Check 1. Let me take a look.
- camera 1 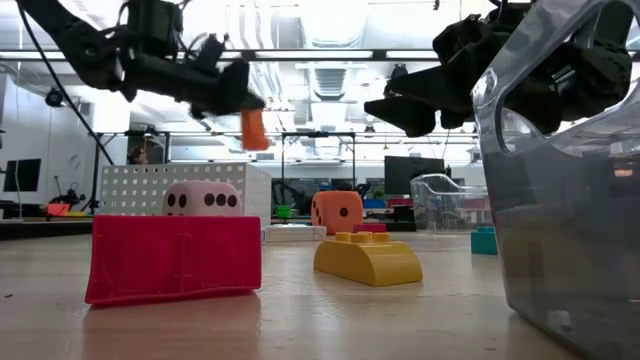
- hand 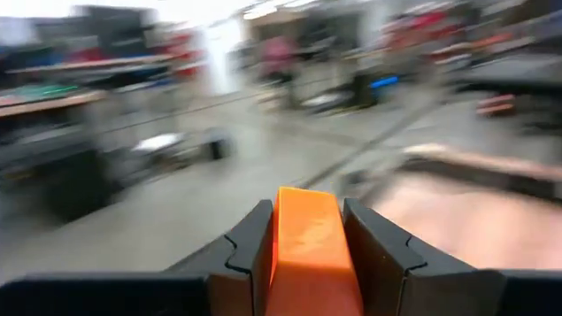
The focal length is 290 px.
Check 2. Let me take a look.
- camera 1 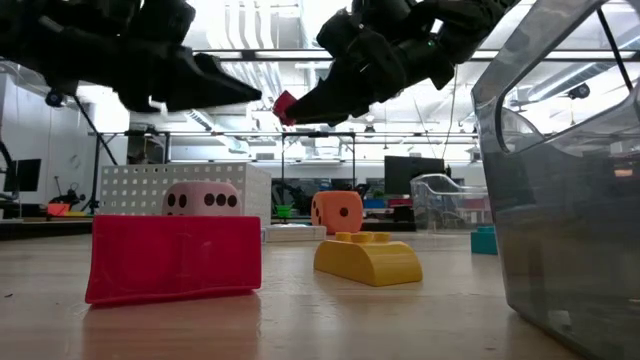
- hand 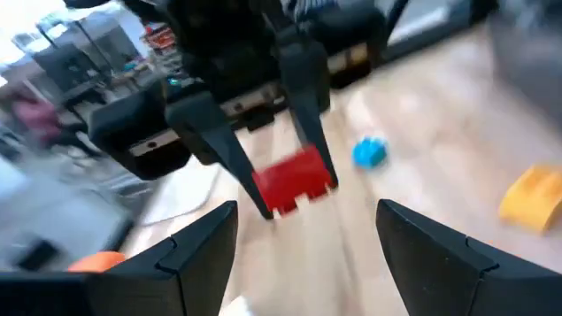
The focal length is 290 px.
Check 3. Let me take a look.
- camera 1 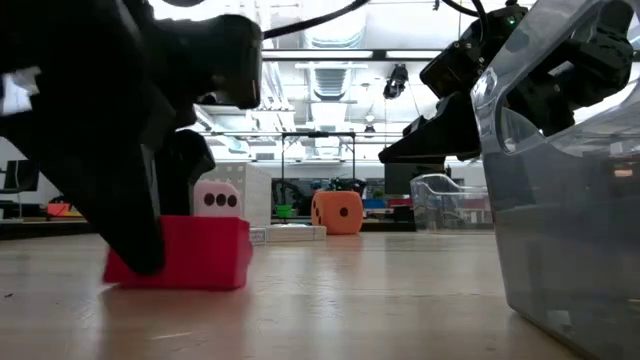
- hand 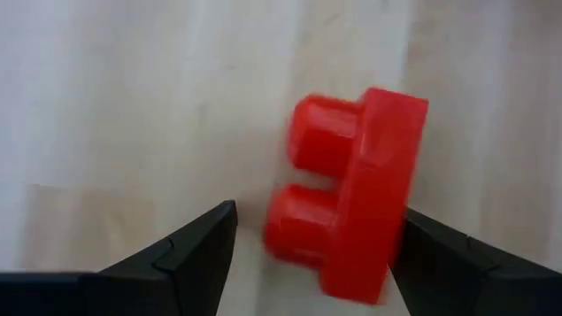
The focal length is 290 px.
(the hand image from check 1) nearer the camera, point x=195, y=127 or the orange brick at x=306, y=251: The orange brick at x=306, y=251
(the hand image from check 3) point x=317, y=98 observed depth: 0.09 m
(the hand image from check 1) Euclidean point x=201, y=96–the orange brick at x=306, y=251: 4.92 m
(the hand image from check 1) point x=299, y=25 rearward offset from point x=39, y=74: 1.81 m
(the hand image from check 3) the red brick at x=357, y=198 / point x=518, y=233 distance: 0.10 m
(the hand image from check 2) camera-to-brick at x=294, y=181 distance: 0.13 m
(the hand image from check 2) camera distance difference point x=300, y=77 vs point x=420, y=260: 0.08 m
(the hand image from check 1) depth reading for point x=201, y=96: 4.71 m
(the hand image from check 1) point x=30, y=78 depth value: 2.36 m
